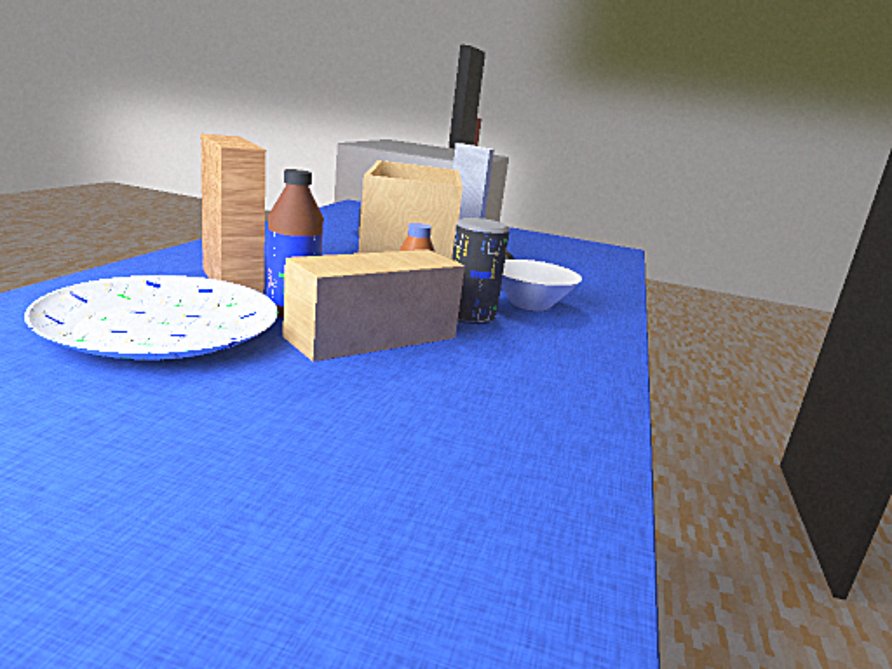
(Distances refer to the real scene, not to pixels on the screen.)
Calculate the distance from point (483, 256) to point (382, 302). 162mm
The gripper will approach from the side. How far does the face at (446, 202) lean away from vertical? 0 degrees
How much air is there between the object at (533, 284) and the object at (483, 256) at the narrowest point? 25mm
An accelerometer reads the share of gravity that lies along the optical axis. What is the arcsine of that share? 20 degrees
